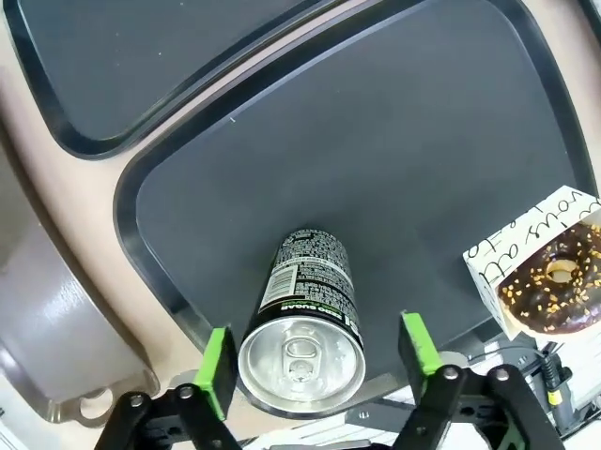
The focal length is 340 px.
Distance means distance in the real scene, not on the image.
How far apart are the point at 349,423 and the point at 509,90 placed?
49.9 cm

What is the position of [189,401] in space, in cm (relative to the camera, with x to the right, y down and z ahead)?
(-3.5, 5.5, 9.5)

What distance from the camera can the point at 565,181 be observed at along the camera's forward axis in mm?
204

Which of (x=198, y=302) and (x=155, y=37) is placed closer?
(x=155, y=37)

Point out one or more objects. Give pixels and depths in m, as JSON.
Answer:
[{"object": "can", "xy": [302, 323], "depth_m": 0.125}]

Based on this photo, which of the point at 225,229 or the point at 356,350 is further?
the point at 225,229

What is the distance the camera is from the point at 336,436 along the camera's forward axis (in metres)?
0.502

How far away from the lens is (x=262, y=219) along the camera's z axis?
0.231 metres

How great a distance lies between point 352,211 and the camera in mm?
225

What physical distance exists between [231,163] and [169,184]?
48 mm

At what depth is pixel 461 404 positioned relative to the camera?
0.086m

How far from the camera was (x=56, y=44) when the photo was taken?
19.4 centimetres

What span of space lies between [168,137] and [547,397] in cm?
69.3

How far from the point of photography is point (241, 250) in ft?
0.786

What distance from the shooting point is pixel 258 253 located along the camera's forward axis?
0.240 meters

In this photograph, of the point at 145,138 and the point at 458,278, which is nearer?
the point at 145,138

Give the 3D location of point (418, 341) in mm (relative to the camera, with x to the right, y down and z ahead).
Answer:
(43, 40, 113)

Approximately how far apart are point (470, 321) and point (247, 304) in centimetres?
18.1
